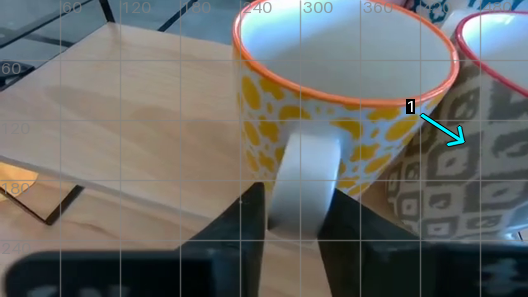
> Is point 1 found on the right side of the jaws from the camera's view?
Yes
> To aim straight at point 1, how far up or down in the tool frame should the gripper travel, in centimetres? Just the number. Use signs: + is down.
-2.1
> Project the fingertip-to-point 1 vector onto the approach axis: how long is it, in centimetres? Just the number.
0.6
